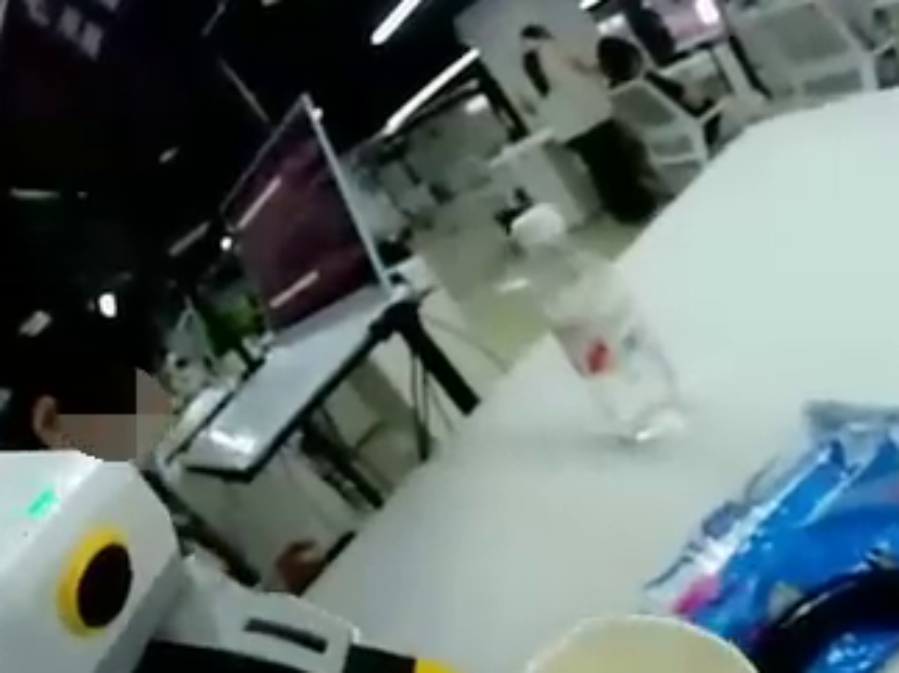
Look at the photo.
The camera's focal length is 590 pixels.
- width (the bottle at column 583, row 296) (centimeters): 5
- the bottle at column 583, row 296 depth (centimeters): 37
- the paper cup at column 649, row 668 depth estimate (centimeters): 12
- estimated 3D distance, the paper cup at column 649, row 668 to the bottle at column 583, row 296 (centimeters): 29
